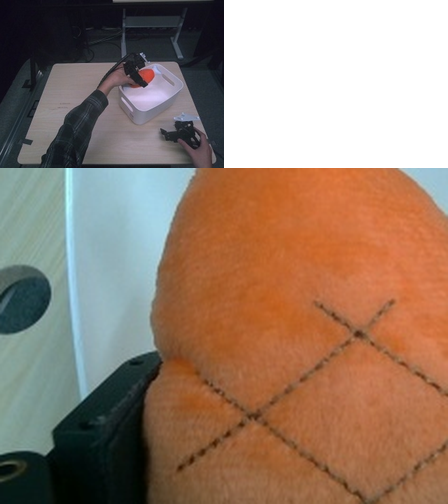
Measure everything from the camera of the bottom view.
In this picture, how far from the camera is the plush toy at x=327, y=263? Measure in millimeters. Roughly is fine. Spell it out.
=> Sixty-six millimetres.
Work out how far pixel x=207, y=491 is from the camera's viewpoint. Measure in millimeters. Roughly is fine. Spell it out.
=> Sixty-five millimetres.
how far apart pixel x=445, y=240 and the plush toy at x=327, y=263
Measure in millimeters. Roughly is fine. Spell it out.
=> Twenty-three millimetres.
In the actual world, pixel x=76, y=455 is how far from pixel x=207, y=491? Measure in millimeters. Roughly is fine. Spell it out.
=> Twenty-one millimetres.
need distance pixel x=380, y=227 to pixel x=312, y=294
Measure in millimeters. Roughly is fine. Spell it out.
=> Seventeen millimetres.
How far back from the lens is pixel x=382, y=357? Measure in millimeters. Roughly is fine. Spell it out.
=> Sixty-two millimetres.
What's the camera's distance to pixel x=380, y=227? Measure in millimeters. Roughly is fine. Spell it out.
=> Sixty-seven millimetres.
